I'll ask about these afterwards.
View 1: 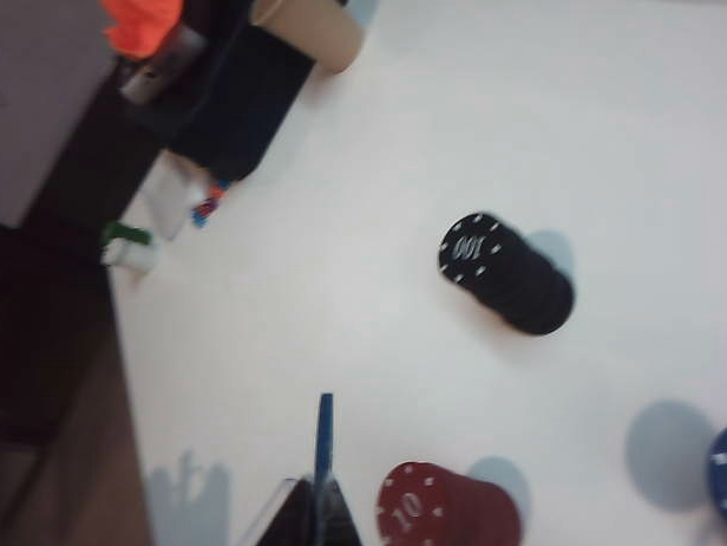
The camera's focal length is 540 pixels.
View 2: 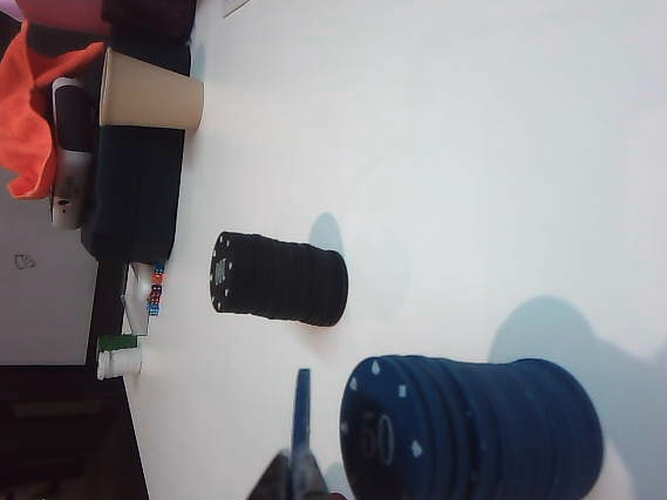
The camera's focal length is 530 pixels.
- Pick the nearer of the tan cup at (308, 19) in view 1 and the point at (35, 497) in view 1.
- The tan cup at (308, 19) in view 1
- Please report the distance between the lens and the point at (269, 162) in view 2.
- 37.3 cm
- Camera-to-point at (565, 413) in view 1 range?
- 24.8 cm
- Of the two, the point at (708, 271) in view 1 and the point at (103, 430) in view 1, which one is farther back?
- The point at (103, 430) in view 1
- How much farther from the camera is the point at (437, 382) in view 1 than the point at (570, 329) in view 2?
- 16.7 cm
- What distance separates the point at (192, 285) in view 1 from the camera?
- 61.1 cm
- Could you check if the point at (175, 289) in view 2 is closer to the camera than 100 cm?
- Yep
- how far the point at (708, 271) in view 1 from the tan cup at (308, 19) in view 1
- 41.0 cm
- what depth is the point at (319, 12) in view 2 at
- 31.6 cm
